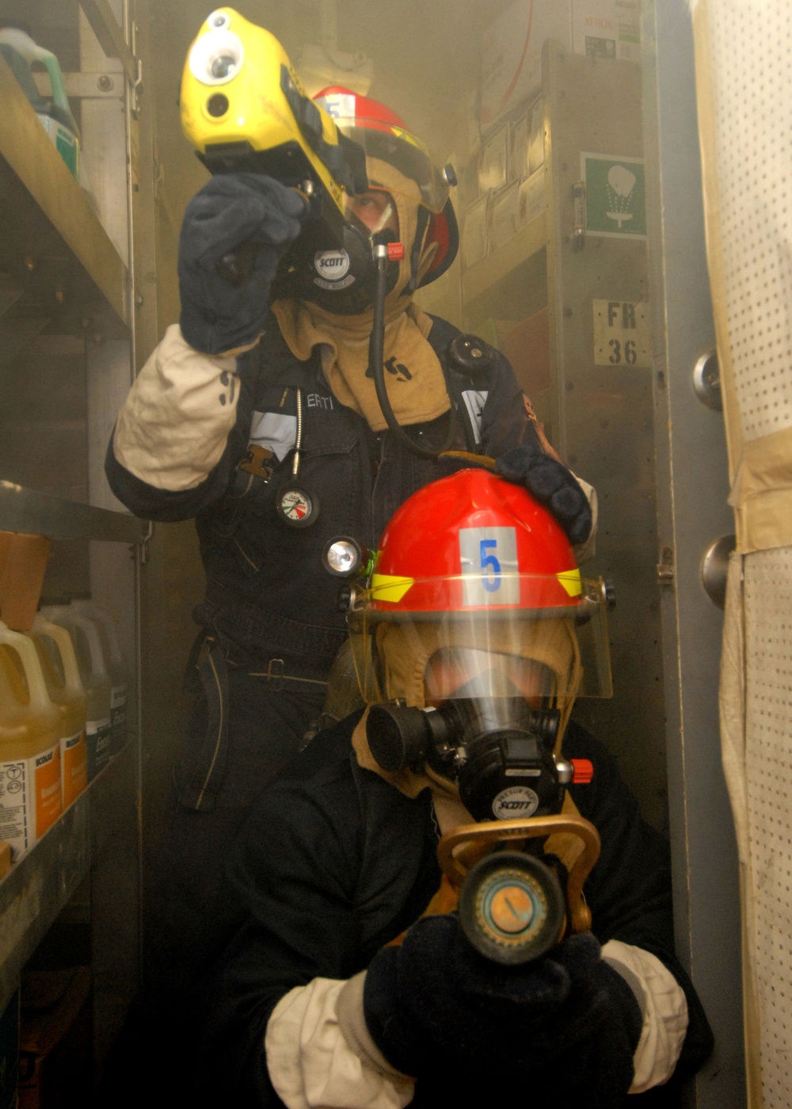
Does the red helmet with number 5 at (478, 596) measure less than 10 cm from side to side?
no

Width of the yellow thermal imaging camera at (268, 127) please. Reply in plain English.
Looks like 13.2 cm.

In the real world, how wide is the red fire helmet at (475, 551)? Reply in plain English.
About 21.4 cm.

